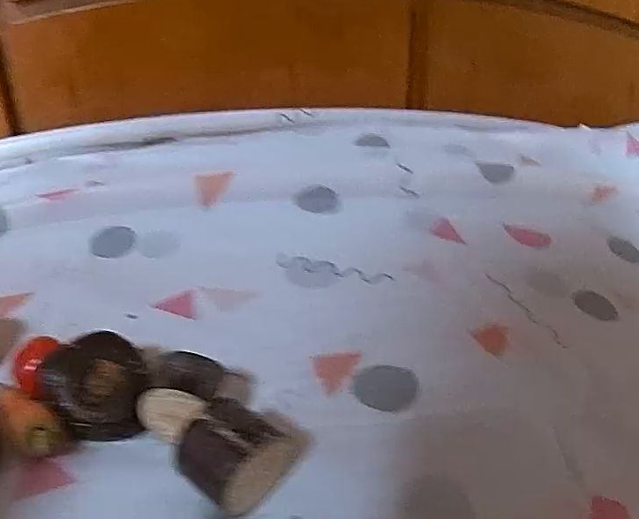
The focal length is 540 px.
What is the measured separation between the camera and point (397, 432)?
0.704 feet

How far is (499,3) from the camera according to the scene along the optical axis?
47.6 cm

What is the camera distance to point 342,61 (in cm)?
49.0

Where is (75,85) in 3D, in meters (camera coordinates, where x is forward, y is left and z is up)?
(0.459, 0.217, 0.175)

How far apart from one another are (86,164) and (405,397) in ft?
1.116

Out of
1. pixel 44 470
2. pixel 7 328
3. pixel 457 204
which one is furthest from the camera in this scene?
pixel 457 204

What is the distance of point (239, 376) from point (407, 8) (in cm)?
39.3

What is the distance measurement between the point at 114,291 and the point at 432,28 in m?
0.381

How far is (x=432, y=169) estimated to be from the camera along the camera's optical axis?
38.3 cm

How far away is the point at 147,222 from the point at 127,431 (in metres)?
0.186

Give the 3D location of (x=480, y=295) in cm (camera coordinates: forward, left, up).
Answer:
(30.6, -9.4, -1.7)

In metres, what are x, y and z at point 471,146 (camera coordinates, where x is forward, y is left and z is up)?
(0.489, -0.143, 0.110)

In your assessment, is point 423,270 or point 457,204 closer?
point 423,270

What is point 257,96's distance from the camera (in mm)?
495

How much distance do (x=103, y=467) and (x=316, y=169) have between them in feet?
0.829

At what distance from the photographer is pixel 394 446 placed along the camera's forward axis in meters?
0.208

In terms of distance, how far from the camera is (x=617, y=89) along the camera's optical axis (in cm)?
52.5

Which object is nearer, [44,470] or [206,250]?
[44,470]

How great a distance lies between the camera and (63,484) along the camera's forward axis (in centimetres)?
17.7

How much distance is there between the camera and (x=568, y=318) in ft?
0.970

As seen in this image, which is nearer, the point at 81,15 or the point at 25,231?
the point at 25,231

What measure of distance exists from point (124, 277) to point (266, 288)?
3.35 inches

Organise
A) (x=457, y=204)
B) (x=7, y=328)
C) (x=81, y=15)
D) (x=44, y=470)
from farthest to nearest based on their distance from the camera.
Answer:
(x=81, y=15)
(x=457, y=204)
(x=7, y=328)
(x=44, y=470)
